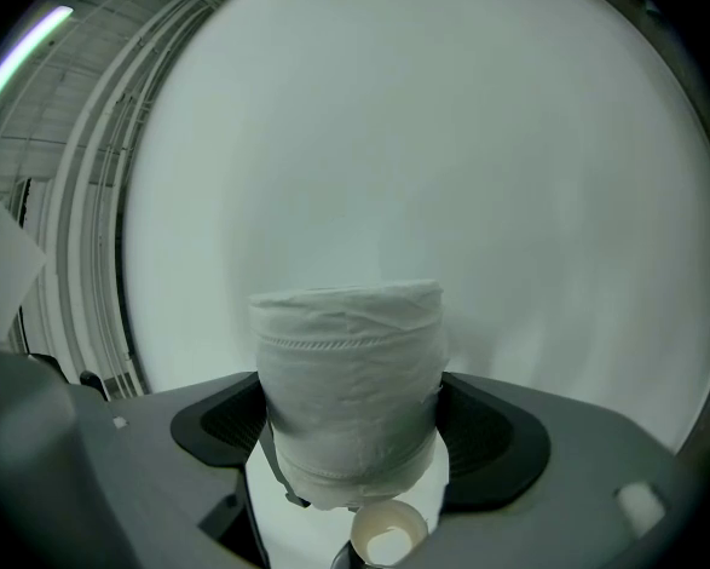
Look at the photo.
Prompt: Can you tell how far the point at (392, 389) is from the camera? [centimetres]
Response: roughly 7.2 centimetres

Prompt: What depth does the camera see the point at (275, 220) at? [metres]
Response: roughly 0.136 metres

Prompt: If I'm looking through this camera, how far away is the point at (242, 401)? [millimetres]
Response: roughly 71 millimetres

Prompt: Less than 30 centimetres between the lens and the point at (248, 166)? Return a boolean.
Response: true

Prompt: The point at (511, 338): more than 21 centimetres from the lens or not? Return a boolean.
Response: false

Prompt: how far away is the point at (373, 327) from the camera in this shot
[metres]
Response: roughly 0.068 metres

